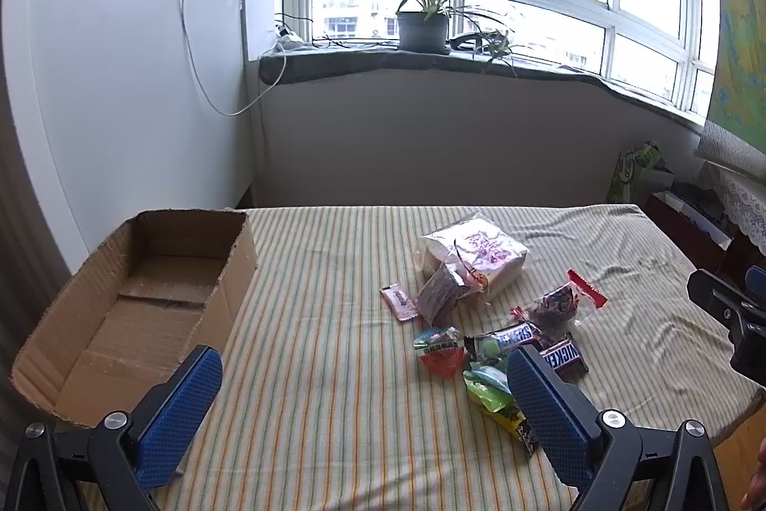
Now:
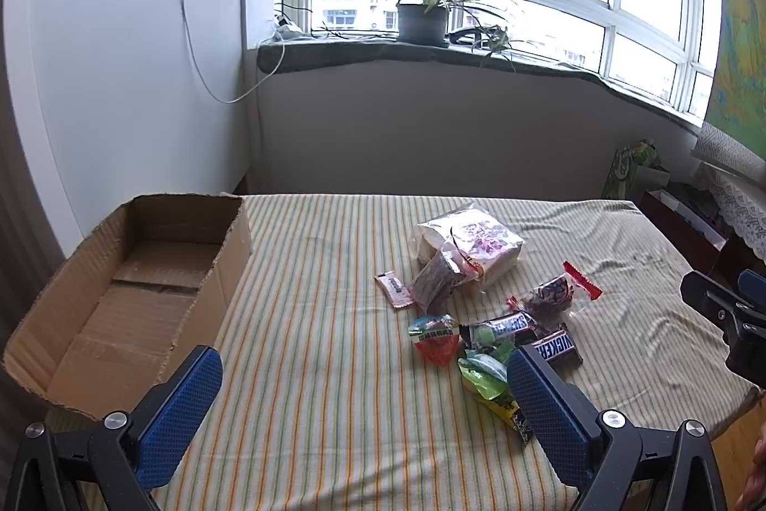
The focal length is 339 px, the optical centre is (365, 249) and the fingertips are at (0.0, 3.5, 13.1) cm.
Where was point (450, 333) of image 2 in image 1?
[455, 345]
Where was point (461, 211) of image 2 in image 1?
[466, 221]
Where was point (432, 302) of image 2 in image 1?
[437, 314]
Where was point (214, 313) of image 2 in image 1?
[220, 328]
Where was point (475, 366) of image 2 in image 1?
[480, 378]
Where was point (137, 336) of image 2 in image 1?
[144, 351]
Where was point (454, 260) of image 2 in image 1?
[458, 272]
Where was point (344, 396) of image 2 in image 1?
[350, 410]
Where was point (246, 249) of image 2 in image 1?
[251, 264]
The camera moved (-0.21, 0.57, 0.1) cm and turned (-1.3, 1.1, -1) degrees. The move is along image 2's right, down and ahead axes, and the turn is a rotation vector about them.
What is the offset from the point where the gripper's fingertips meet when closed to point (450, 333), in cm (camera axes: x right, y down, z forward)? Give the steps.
In image 1: (455, 345)
Lens distortion: small
Without the rotation = (455, 345) rotated by (1.3, -1.1, 1) degrees = (446, 338)
Shift in y = 338 - 333 = 5 px, too small to triangulate
Depth ≈ 25.8 cm
Right of the camera ≈ 6.8 cm
Down from the camera ≈ 6.6 cm
From the fingertips = (right, down, depth) - fingertips = (6.8, 6.6, 25.8) - (0.0, 3.5, 13.1) = (6.8, 3.1, 12.7) cm
Between the fingers? no
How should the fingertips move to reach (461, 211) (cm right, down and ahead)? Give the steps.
In image 1: (466, 221)
Lens distortion: small
Without the rotation = (466, 221) rotated by (1.3, -1.1, 1) degrees = (460, 215)
Shift in y = 215 - 211 = 4 px, too small to triangulate
Depth ≈ 36.5 cm
Right of the camera ≈ 10.7 cm
Down from the camera ≈ -4.3 cm
From the fingertips = (right, down, depth) - fingertips = (10.7, -4.3, 36.5) - (0.0, 3.5, 13.1) = (10.7, -7.8, 23.4) cm
Between the fingers? no
